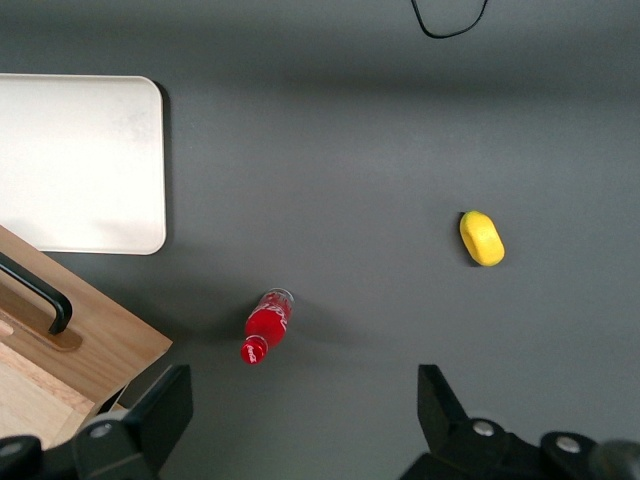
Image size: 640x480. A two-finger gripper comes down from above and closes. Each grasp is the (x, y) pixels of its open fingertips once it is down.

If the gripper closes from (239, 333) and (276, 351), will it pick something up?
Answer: Yes

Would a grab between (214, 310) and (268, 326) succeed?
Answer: No

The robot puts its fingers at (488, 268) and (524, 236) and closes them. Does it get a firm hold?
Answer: No

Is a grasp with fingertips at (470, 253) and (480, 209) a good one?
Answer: No

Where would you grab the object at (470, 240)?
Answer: [[459, 246], [497, 229]]

